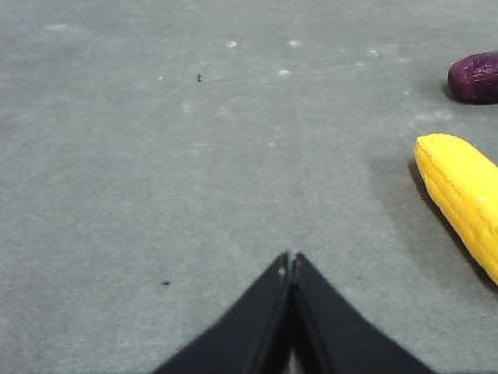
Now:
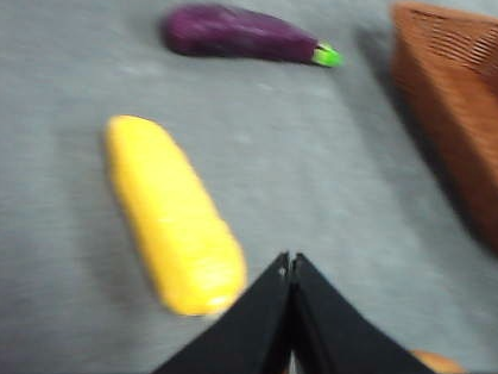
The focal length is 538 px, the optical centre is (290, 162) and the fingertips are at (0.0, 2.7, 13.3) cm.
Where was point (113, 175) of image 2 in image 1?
[425, 183]
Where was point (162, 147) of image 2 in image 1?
[468, 152]
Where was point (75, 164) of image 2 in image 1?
[388, 183]
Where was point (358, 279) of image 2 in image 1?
out of view
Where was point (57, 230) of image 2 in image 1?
[379, 230]
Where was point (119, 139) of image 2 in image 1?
[426, 150]
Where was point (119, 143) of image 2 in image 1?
[427, 152]
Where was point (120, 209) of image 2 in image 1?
[438, 212]
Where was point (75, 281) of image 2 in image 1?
[404, 268]
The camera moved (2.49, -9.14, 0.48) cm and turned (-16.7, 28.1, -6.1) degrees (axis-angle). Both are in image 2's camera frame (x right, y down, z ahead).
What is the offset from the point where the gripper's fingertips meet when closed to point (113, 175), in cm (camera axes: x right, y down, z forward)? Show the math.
Match in image 1: (425, 183)
Lens distortion: small
With the camera's turn undone = (425, 183) rotated by (16.7, -28.1, 6.1) degrees = (160, 20)
Disparity in y = 20 - 175 = -155 px
Pixels from centre = 20 - 162 = -142 px
Depth = (focal length * move down - pixels from centre * move ahead) / disparity = (538 * (-9.14) - (-142) * 0.48) / (-155) = (-4917.32 - (-68.16)) / (-155) = -4849.16 / (-155) = 31.3 cm
Right of the camera = (x - centre x) * depth / focal length = (113 - 290) * 31.3 / 538 = -10.3 cm
Down from the camera = (y - centre y) * depth / focal length = (175 - 162) * 31.3 / 538 = 0.8 cm
From the fingertips = (right, down, depth) - fingertips = (-10.3, 0.8, 31.3) - (0.0, 2.7, 13.3) = (-10.3, -1.9, 18.0) cm
Between the fingers? no
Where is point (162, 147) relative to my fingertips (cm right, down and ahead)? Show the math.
Match in image 1: (468, 152)
Lens distortion: small
With the camera's turn undone = (468, 152) rotated by (16.7, -28.1, 6.1) degrees = (206, -5)
Disparity in y = -5 - 147 = -152 px
Pixels from centre = -5 - 162 = -167 px
Depth = (focal length * move down - pixels from centre * move ahead) / disparity = (538 * (-9.14) - (-167) * 0.48) / (-152) = (-4917.32 - (-80.16)) / (-152) = -4837.16 / (-152) = 31.8 cm
Right of the camera = (x - centre x) * depth / focal length = (162 - 290) * 31.8 / 538 = -7.6 cm
Down from the camera = (y - centre y) * depth / focal length = (147 - 162) * 31.8 / 538 = -0.9 cm
From the fingertips = (right, down, depth) - fingertips = (-7.6, -0.9, 31.8) - (0.0, 2.7, 13.3) = (-7.6, -3.6, 18.5) cm
Between the fingers? no
